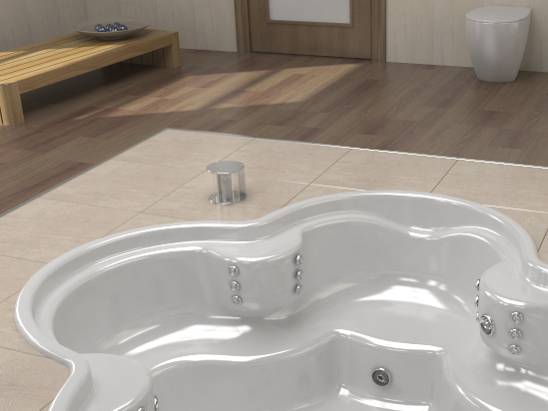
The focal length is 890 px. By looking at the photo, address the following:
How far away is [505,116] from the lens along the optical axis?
14.6 ft

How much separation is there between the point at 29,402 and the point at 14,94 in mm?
2673

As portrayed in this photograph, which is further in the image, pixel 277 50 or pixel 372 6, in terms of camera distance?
pixel 277 50

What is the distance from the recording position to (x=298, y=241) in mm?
3260

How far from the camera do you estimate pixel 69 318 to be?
2995 mm

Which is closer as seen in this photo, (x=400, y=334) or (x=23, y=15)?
(x=400, y=334)

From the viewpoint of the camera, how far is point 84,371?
237 cm

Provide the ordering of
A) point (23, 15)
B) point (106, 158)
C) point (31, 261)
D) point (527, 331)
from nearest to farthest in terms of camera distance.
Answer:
point (527, 331), point (31, 261), point (106, 158), point (23, 15)

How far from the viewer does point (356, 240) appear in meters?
3.49

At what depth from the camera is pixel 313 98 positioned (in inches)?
194

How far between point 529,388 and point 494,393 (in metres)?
0.11

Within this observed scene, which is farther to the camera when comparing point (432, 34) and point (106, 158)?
point (432, 34)

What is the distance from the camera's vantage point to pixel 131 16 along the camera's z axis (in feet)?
21.0

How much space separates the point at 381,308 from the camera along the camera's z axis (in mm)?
3458

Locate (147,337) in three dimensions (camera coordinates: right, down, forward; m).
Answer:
(-0.47, 0.49, 3.28)

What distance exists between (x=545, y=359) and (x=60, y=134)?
107 inches

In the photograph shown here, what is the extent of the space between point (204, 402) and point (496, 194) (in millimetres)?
1393

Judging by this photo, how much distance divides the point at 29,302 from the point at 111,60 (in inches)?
107

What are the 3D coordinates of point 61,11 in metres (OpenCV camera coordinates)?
(-1.47, -1.34, 6.30)

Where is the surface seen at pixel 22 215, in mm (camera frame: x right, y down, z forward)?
(-972, 43, 3492)

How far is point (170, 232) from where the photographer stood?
3.27m

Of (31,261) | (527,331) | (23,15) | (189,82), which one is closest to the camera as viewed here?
(527,331)

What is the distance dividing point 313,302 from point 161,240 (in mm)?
646
